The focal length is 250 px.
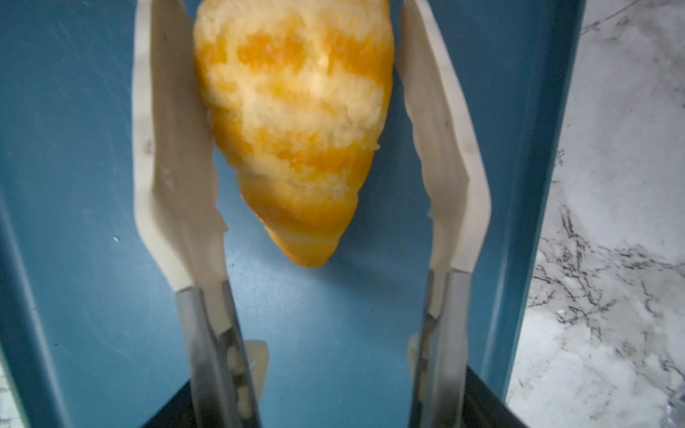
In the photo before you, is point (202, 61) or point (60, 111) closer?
point (202, 61)

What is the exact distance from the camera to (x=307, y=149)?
2.90 inches

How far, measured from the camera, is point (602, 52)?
125mm

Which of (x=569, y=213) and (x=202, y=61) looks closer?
(x=202, y=61)

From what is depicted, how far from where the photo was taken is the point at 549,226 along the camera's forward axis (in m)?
0.146

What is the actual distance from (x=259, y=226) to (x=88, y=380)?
13.2cm

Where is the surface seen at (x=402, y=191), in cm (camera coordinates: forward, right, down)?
(12.6, 2.9, -1.1)

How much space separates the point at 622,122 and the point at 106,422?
32.8 centimetres

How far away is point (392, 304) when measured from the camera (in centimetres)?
14.3

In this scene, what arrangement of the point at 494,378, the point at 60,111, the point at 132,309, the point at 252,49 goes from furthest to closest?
the point at 494,378, the point at 132,309, the point at 60,111, the point at 252,49

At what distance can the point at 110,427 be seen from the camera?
0.492 ft

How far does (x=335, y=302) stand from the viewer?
0.457 feet

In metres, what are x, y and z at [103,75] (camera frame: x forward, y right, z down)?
(0.103, -0.101, -0.055)

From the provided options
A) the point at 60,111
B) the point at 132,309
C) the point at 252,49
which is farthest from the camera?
the point at 132,309

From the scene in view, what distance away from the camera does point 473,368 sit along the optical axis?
16.0cm

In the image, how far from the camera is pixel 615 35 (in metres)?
0.123

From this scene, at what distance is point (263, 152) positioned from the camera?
7.4 cm

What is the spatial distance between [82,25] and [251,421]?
0.489 ft

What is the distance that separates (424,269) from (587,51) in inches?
5.05

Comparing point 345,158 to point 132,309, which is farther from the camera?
point 132,309

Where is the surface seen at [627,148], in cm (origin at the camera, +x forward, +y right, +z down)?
(13.9, 15.4, -3.3)

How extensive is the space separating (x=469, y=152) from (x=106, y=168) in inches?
5.80
